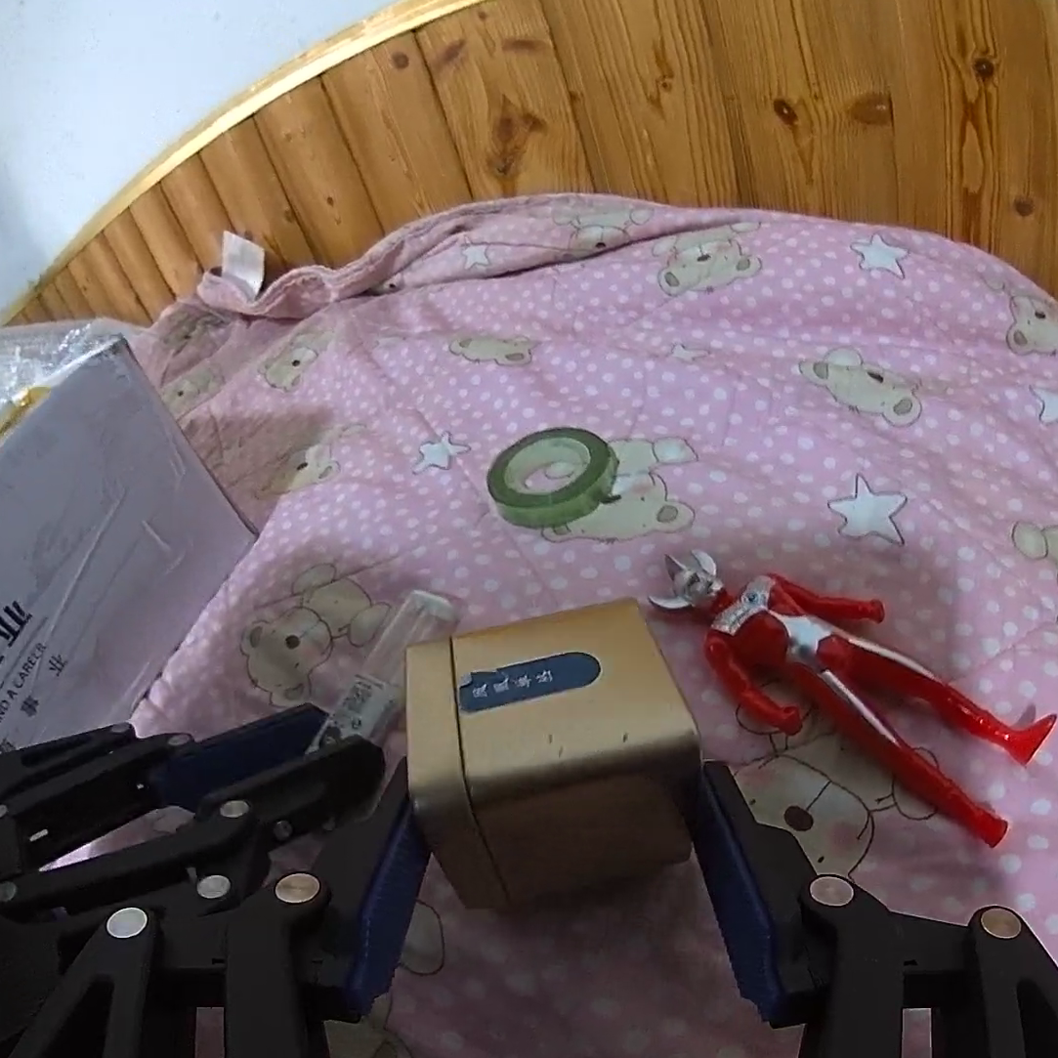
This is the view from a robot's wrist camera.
Question: Would the gold tin at (556, 740) go between two walls 2 centimetres apart? True or false?
Answer: False.

Question: Give me the range from the camera to the quilt at (909, 359). Answer in a sentence.
Answer: The distance between the lens and the quilt at (909, 359) is 21.7 centimetres.

Question: What's the depth of the tube at (387, 678) in this frame? Answer in a sentence.
Answer: The distance from the camera to the tube at (387, 678) is 18.7 centimetres.

Question: Estimate the true distance between the grey box at (77, 517) and the gold tin at (556, 740). Answer in a sentence.
Answer: The grey box at (77, 517) and the gold tin at (556, 740) are 20.9 centimetres apart.

Question: Determine whether the tape roll at (553, 478) or the gold tin at (556, 740) is closer to the camera. Answer in a sentence.
Answer: Depth-wise, of the tape roll at (553, 478) and the gold tin at (556, 740), the nearer is the gold tin.

